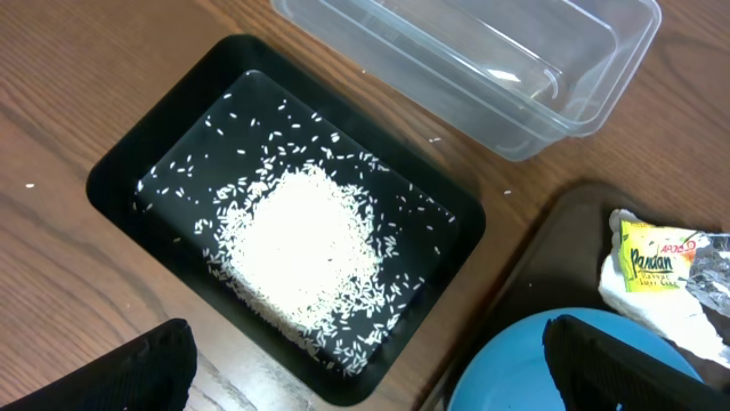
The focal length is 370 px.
Input: What distance separates pixel <278, 337> from the camera?
Output: Around 11.7 inches.
Input: Which one's further back, pixel <300, 21> or pixel <391, 380>?
Output: Pixel <300, 21> sits farther back.
Input: dist pixel <325, 263> to pixel <278, 337>?
Output: Close to 2.7 inches.
Input: camera to pixel <325, 263> distance pls
Output: That's 12.3 inches.
Input: How far from the camera would you say pixel <451, 305> is?
Output: About 12.3 inches from the camera.
Input: Distance of pixel <363, 37> from camera < 7 inches?
Output: No.
